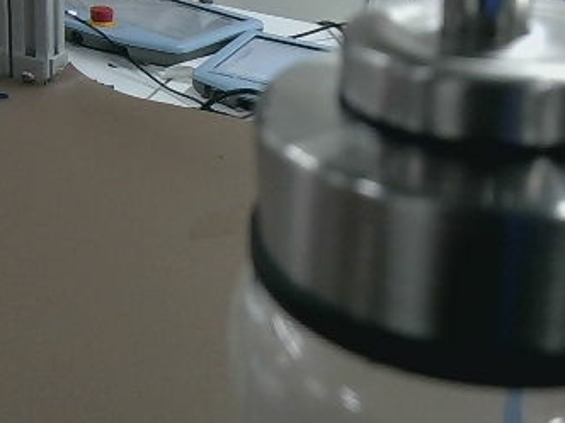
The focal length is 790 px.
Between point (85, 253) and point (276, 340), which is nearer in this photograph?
point (276, 340)

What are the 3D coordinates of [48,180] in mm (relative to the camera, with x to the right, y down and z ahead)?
(-149, -20, 529)

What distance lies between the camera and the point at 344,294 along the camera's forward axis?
29.7 cm

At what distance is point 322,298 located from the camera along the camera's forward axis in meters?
0.303

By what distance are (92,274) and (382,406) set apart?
0.222m

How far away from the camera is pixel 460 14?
1.067 ft

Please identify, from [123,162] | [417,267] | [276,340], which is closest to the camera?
[417,267]

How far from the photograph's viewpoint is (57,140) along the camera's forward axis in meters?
0.581

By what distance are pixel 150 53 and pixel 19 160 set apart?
1.597 feet

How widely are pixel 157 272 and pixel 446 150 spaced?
0.684 feet

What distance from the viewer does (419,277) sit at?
0.926ft

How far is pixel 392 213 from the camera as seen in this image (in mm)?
282

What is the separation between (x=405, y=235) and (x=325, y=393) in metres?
0.063

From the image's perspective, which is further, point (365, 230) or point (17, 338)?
point (17, 338)

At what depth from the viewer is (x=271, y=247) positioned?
1.088ft

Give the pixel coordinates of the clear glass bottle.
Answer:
(496, 296)

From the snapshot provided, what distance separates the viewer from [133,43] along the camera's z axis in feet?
3.308

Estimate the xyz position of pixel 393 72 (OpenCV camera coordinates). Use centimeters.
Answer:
(4.5, -5.7, 31.8)
